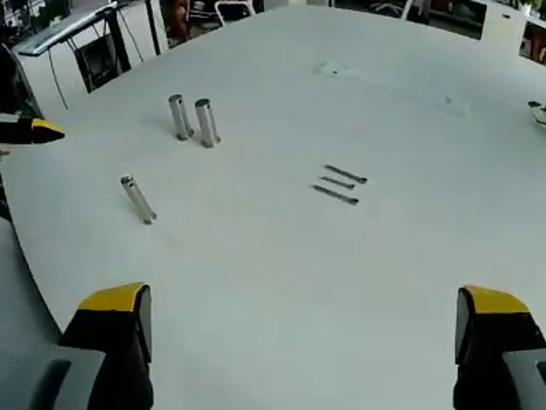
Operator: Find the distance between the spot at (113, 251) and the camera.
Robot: 27.9 centimetres.
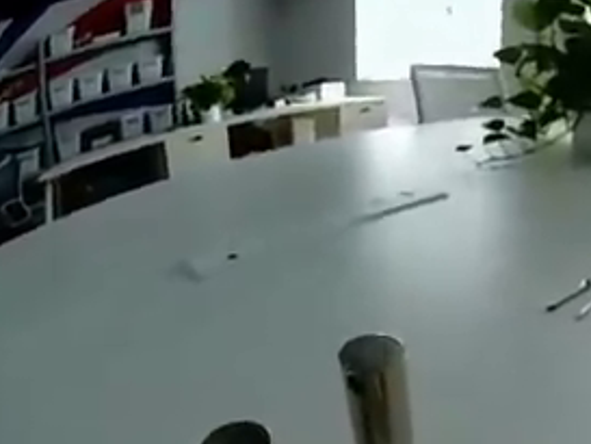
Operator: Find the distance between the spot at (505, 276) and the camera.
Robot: 29.6 centimetres.
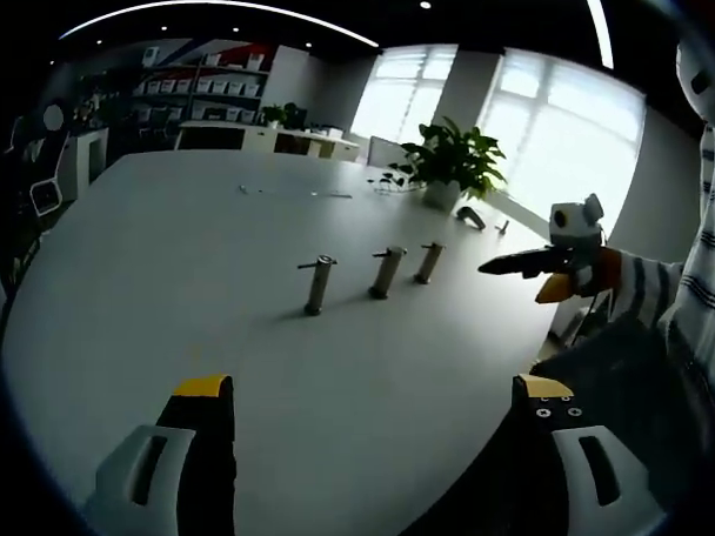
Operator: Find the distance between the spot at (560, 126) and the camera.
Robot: 152.0 centimetres.
